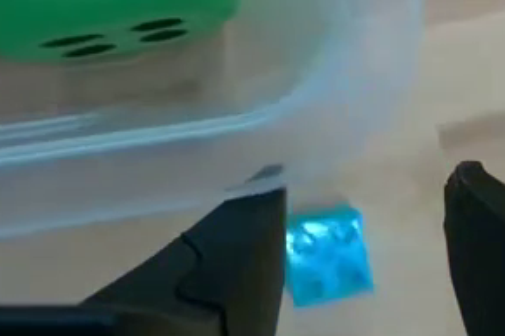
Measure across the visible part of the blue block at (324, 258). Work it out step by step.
True size: about 3.3 cm
Endpoints: (317, 214), (332, 299)
Size in the image = sqrt((332 - 317)^2 + (299 - 214)^2) = 86 px
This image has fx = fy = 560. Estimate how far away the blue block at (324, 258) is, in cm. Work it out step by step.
Distance from the camera = focal length * true size / size in the image = 560 * 3.3 / 86 = 21.5 cm
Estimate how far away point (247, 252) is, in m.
0.070
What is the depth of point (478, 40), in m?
0.254
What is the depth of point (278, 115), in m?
0.198
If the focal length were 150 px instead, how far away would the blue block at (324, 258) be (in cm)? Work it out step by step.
Distance from the camera = focal length * true size / size in the image = 150 * 3.3 / 86 = 5.8 cm
